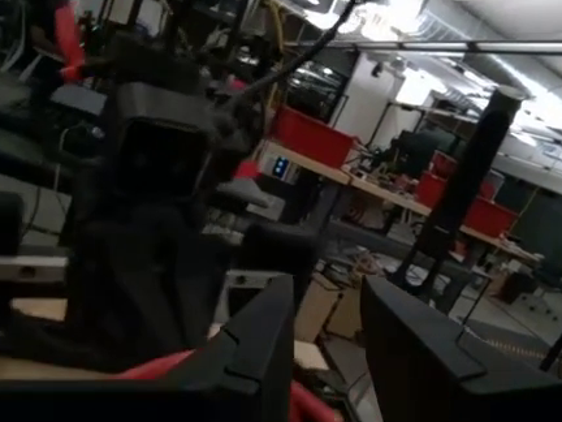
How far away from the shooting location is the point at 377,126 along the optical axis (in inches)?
225.65

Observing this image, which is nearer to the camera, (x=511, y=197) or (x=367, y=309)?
(x=367, y=309)

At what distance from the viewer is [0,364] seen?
53.1 cm

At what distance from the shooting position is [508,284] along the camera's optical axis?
212.27 inches

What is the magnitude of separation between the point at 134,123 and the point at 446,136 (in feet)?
18.296

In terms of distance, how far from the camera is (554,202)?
5.265 meters

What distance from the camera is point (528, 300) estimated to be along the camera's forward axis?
524.7cm

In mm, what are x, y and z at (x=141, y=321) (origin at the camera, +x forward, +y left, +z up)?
(161, 53, -42)

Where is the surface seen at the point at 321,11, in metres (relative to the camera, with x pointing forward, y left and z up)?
(5.127, -0.494, 2.404)

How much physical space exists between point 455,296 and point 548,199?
3130 mm

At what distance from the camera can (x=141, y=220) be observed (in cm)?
20.1

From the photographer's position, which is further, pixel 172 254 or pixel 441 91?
pixel 441 91

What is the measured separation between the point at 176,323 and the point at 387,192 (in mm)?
2413

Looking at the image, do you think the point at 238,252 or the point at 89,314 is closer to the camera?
the point at 89,314

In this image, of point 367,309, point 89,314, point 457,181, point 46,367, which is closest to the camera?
point 367,309

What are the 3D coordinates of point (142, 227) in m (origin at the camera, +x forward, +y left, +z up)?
(0.196, 0.064, -0.008)

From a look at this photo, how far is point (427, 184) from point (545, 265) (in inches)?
132.23

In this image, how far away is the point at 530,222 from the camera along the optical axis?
5389 millimetres

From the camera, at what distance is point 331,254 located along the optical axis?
2735 millimetres

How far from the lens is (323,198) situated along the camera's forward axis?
2525 mm

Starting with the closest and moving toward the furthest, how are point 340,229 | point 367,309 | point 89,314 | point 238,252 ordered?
point 367,309 → point 89,314 → point 238,252 → point 340,229

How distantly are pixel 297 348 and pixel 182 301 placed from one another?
730mm

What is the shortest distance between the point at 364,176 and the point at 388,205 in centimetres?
38.6
